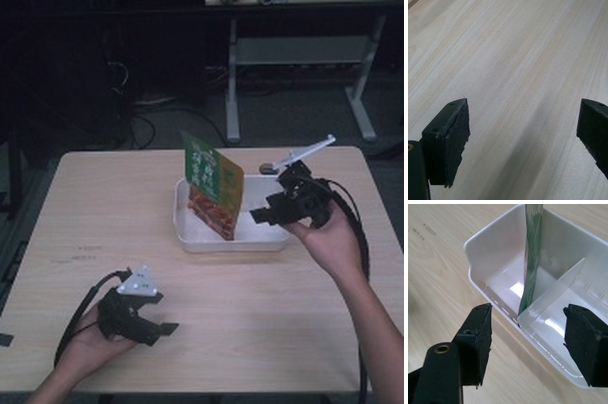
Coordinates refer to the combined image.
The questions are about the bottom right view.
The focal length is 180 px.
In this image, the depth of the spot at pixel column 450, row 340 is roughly 28 cm.
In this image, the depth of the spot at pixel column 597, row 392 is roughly 23 cm.
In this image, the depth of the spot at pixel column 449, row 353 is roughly 7 cm.
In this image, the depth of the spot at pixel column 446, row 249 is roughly 37 cm.
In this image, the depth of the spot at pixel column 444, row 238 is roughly 38 cm.
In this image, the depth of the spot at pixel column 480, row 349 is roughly 8 cm.
